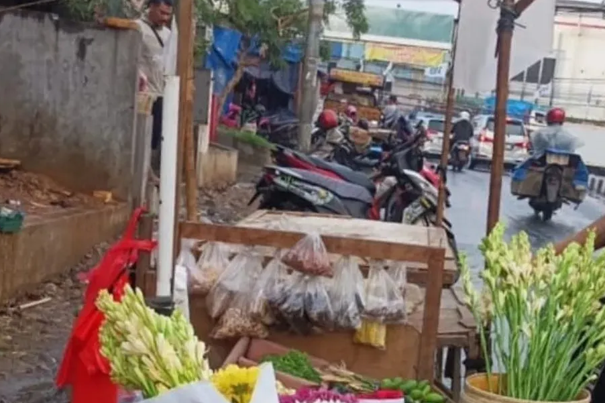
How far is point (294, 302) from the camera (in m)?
3.32
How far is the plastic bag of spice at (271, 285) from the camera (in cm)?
335.5
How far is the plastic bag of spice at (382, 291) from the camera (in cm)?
337.9
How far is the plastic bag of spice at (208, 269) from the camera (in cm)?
343.3
